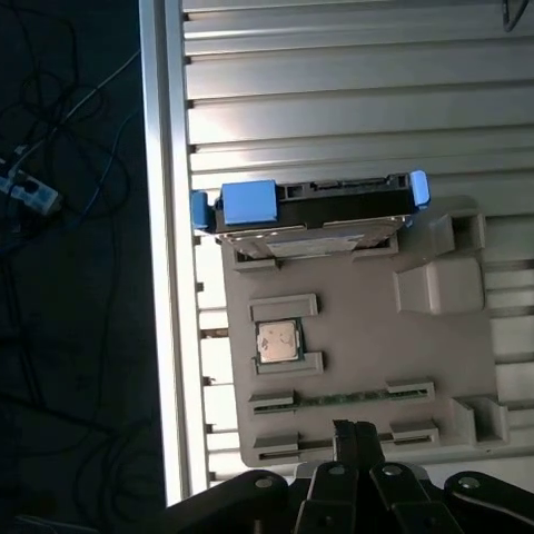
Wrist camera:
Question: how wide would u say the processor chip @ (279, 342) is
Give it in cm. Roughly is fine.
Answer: 4

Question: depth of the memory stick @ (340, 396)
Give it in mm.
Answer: 360

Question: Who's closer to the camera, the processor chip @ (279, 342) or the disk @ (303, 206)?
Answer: disk

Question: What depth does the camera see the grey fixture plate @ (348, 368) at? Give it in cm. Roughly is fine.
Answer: 36

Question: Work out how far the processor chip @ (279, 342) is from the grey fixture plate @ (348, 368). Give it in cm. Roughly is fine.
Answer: 6

